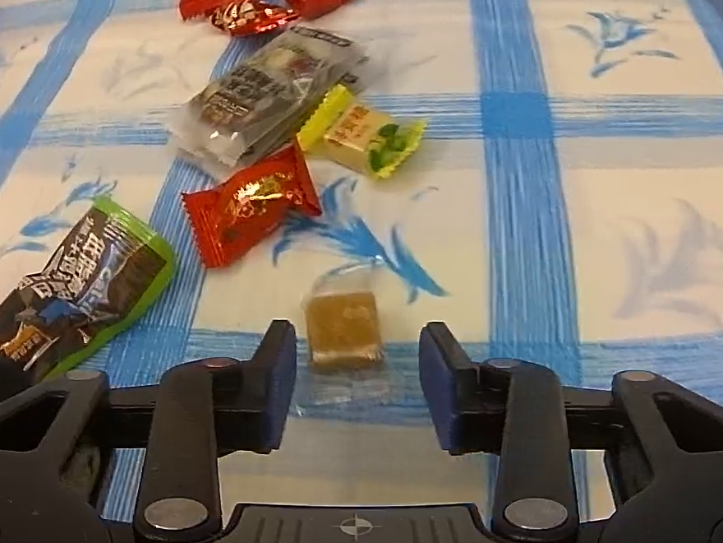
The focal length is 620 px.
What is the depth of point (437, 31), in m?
0.28
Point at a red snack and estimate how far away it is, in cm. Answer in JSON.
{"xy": [240, 211], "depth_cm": 20.8}
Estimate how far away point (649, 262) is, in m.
0.19
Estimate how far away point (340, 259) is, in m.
0.20
